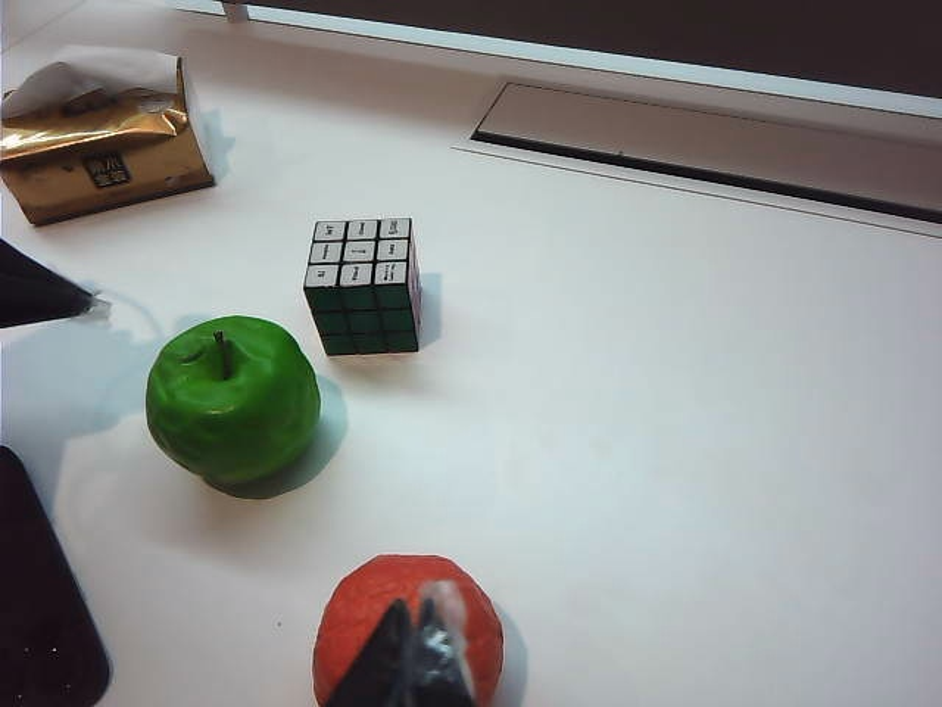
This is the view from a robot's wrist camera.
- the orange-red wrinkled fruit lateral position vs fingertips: Left: 3 centimeters
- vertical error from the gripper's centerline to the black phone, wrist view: Down: 18 centimeters
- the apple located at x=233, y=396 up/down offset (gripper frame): Down: 9 centimeters
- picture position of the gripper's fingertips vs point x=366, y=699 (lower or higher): Higher
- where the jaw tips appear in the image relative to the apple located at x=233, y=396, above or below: Below
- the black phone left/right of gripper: Left
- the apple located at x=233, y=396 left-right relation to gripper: Left
